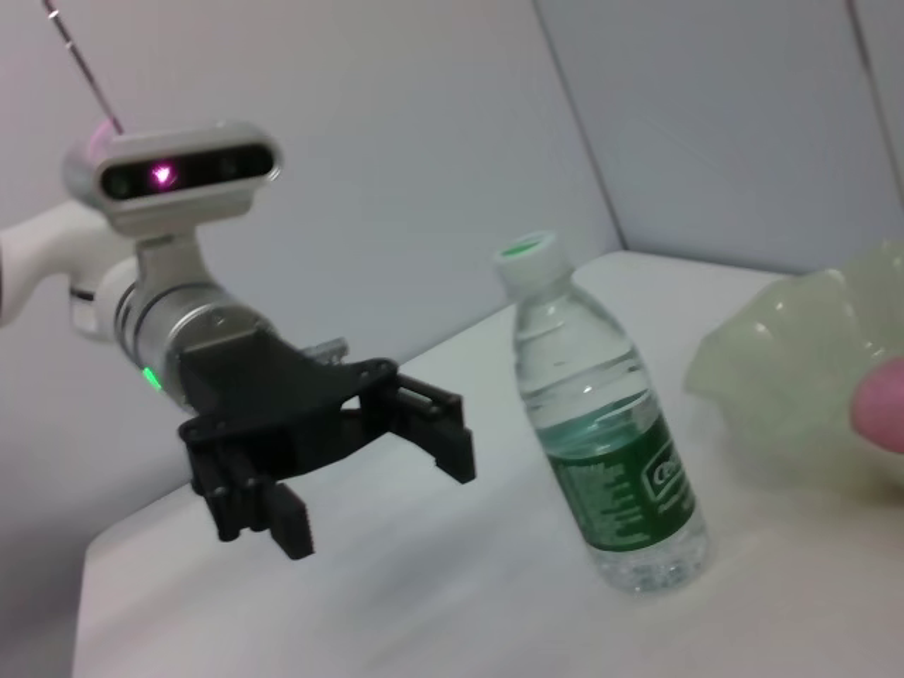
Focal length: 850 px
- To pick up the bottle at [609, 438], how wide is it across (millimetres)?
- About 58 millimetres.
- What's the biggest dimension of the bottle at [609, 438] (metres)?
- About 0.18 metres.
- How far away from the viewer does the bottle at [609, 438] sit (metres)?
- About 0.39 metres.
